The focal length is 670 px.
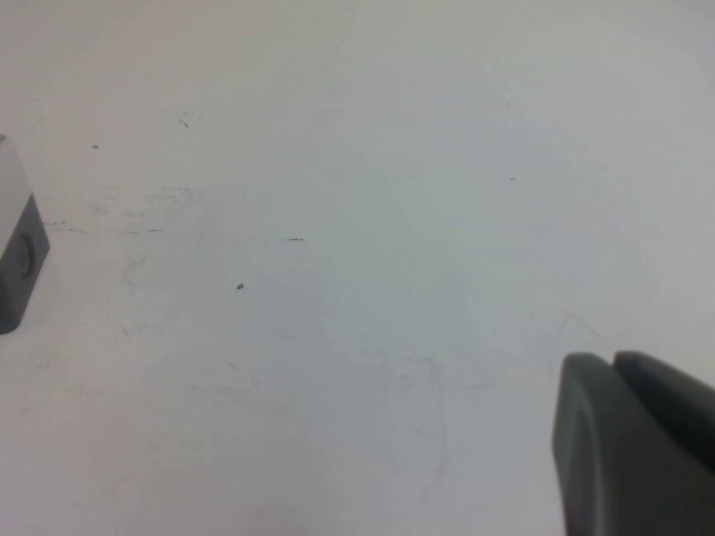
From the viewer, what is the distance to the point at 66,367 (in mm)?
284

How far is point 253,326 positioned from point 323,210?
0.304 ft

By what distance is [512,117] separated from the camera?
1.451 ft

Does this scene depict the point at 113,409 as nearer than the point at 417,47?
Yes

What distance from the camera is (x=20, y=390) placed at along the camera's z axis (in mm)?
276

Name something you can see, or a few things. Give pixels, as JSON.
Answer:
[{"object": "box", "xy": [17, 240]}]

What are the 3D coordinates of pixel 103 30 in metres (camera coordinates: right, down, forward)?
(-0.201, -0.202, 0.560)

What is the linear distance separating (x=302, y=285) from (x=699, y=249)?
198mm

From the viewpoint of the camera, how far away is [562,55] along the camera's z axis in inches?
20.42

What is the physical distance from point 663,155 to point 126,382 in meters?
0.326

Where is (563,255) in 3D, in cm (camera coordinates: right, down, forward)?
(10.6, -1.0, 33.4)

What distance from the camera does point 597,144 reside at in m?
0.415

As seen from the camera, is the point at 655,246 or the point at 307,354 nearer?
the point at 307,354

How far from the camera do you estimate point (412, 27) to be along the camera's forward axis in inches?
22.32

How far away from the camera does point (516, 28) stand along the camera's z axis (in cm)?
56.0

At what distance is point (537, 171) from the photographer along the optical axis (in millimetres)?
393

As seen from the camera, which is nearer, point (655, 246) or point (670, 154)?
point (655, 246)

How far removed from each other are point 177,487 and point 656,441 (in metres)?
0.206
